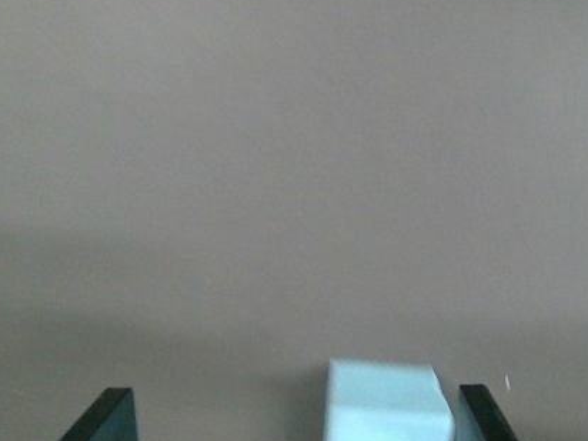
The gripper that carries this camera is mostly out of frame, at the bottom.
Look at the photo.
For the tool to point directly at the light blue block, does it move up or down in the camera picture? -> down
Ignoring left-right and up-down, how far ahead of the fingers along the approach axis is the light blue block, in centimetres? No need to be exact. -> 11
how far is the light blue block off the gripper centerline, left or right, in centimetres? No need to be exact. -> right by 4
